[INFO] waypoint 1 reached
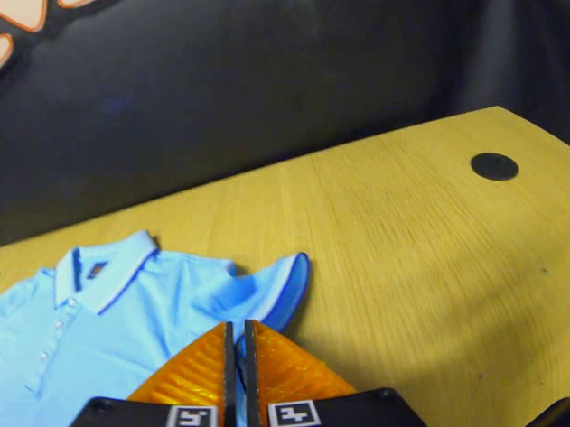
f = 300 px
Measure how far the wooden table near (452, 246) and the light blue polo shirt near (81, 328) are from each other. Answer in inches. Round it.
13 inches
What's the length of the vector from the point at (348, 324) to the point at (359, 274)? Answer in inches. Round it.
2 inches
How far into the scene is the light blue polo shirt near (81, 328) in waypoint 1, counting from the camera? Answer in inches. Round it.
8 inches
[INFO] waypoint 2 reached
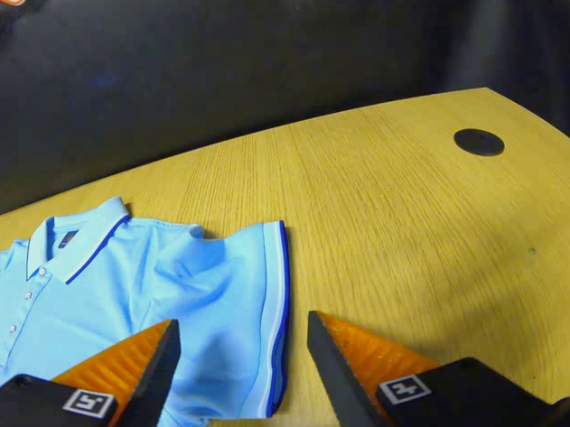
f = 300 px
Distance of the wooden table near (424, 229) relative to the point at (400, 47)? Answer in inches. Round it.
12 inches
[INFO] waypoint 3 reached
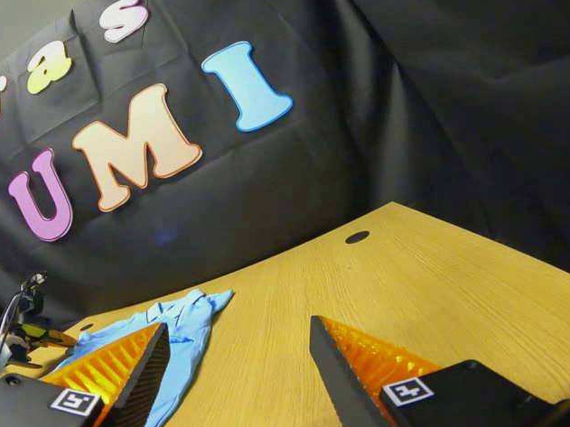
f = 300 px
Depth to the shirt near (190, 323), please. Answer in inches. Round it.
19 inches
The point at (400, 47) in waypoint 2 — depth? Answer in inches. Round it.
12 inches
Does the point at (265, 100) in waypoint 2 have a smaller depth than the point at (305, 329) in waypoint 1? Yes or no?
no
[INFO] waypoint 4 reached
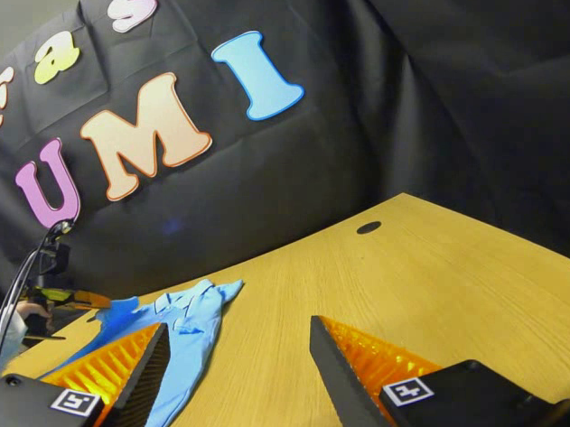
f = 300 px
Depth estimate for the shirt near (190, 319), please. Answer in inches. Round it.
18 inches
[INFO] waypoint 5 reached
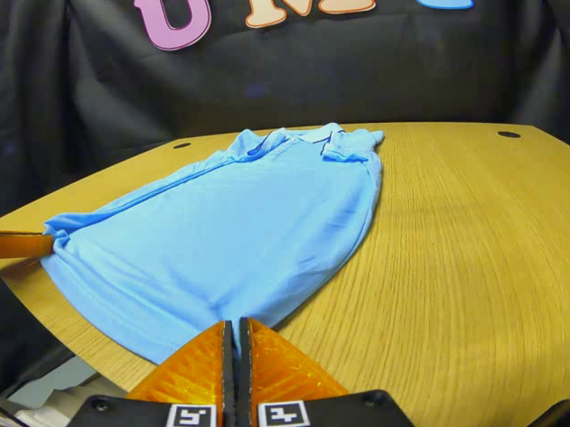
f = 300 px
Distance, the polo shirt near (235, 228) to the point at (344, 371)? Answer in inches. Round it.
7 inches
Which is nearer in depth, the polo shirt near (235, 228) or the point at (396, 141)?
the polo shirt near (235, 228)
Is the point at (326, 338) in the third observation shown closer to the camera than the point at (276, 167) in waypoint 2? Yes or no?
yes
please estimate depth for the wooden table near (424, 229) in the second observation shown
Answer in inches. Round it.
7 inches
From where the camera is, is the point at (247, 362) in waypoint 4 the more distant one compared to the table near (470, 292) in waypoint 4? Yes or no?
yes
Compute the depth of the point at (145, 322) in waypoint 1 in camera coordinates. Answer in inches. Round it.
8 inches
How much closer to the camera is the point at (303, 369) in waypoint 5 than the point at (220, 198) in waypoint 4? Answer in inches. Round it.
25 inches
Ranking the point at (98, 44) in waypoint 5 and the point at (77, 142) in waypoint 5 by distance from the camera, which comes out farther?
the point at (77, 142) in waypoint 5
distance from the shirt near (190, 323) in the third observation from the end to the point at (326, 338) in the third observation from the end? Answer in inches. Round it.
17 inches
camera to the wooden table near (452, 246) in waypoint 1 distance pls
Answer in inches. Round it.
8 inches
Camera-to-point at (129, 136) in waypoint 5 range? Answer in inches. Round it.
36 inches
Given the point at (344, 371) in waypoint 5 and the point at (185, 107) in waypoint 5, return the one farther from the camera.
the point at (185, 107) in waypoint 5
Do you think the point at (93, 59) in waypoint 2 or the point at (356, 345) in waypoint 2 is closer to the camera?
the point at (356, 345) in waypoint 2
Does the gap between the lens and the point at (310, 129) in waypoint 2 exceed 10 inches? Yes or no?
yes
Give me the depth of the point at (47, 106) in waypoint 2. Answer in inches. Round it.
11 inches
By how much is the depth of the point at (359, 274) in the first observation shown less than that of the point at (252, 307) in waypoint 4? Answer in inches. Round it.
9 inches
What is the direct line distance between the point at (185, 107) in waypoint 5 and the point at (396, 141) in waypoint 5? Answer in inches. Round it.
26 inches
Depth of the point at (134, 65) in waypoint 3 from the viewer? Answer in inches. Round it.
28 inches
